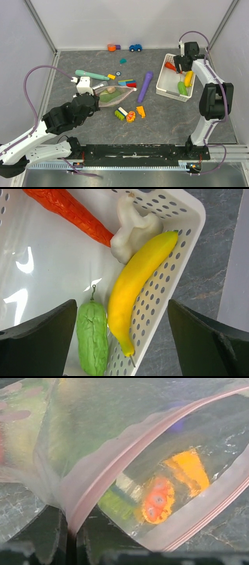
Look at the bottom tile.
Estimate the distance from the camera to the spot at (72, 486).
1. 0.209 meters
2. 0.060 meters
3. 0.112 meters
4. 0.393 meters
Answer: 3.
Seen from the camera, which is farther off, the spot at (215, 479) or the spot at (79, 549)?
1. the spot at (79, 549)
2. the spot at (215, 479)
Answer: 2.
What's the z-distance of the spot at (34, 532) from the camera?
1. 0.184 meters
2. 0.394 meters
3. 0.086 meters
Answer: 3.
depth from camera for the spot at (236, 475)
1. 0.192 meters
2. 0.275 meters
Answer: 1.
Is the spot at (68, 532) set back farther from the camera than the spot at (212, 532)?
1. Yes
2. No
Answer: 2.
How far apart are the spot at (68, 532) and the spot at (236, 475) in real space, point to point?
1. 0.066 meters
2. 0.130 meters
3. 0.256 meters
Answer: 2.
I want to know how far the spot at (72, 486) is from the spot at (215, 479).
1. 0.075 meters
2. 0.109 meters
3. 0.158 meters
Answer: 2.
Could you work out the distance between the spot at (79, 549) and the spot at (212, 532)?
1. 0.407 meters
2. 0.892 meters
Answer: 1.
